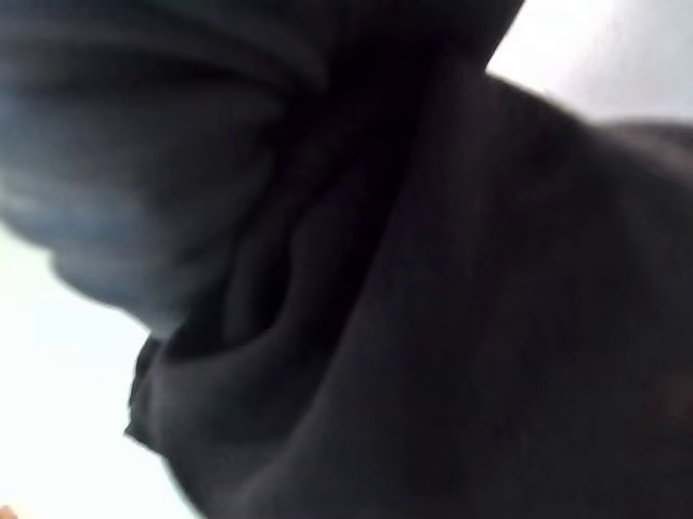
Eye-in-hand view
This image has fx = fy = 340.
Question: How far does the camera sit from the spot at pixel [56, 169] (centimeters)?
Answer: About 5.7 centimeters

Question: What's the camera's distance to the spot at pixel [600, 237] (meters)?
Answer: About 0.056 meters

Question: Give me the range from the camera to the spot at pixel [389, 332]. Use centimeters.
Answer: About 5.6 centimeters

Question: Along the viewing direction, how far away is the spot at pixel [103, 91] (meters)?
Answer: About 0.052 meters

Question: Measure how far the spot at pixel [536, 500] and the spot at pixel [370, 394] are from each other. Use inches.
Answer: About 1.1 inches

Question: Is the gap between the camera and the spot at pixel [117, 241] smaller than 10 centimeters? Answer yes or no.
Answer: Yes

